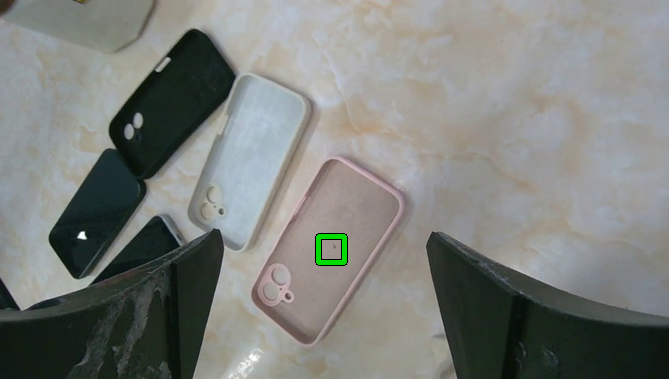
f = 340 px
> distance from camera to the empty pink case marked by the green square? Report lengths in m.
0.284
